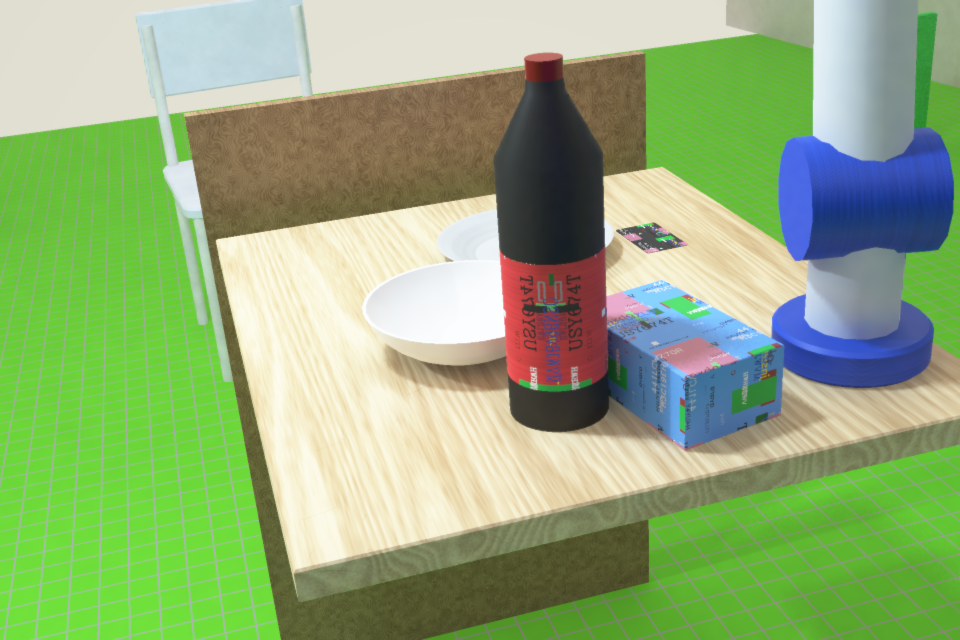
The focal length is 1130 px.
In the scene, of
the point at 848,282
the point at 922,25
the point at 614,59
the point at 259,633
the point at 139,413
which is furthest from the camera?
the point at 922,25

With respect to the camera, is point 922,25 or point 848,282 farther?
point 922,25

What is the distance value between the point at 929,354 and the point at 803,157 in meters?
0.221

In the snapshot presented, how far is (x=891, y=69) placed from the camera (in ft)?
3.029

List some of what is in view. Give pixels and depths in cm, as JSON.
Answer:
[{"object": "bottle", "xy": [552, 256], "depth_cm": 89.7}, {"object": "bowl", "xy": [442, 313], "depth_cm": 118.0}]

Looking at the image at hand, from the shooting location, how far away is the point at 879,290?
988 mm

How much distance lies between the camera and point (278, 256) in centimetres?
138.6

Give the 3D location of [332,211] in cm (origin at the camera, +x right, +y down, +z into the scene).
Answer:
(-20.5, -15.1, 157.1)

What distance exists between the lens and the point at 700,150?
4.268 metres

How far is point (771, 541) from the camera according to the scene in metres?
2.092

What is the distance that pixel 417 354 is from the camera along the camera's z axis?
3.444ft

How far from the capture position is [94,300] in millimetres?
3356

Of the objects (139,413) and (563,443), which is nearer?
(563,443)

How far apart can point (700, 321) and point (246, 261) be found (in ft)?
2.039

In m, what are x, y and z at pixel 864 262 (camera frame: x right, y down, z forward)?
(0.332, -0.050, 0.976)

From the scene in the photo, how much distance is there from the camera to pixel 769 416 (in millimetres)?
959

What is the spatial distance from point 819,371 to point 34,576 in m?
1.684

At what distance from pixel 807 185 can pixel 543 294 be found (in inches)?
9.66
